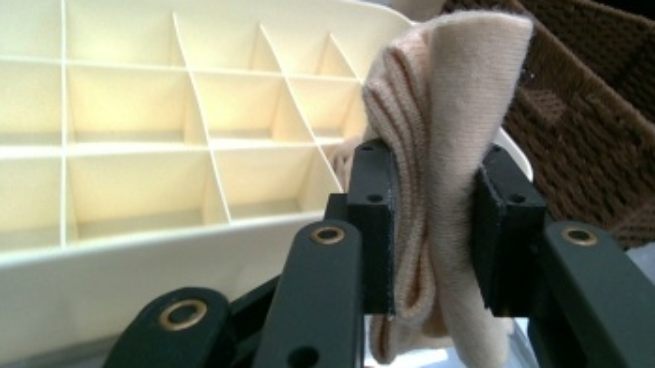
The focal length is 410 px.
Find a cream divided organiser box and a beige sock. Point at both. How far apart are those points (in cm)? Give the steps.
Cream divided organiser box: pixel (177, 74), depth ≈ 22.8 cm
Beige sock: pixel (443, 77), depth ≈ 9.0 cm
Offset in the image plane ≈ 13.4 cm
Depth offset = 22.8 - 9.0 = 13.8 cm
Straight-line distance = sqrt(offset in the image plane^2 + depth offset^2) = sqrt(13.4^2 + 13.8^2) = 19.2 cm
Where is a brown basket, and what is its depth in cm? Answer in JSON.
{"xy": [648, 134], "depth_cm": 25.0}
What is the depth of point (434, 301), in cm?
10.4
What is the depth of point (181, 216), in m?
0.217
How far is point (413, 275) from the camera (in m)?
0.103
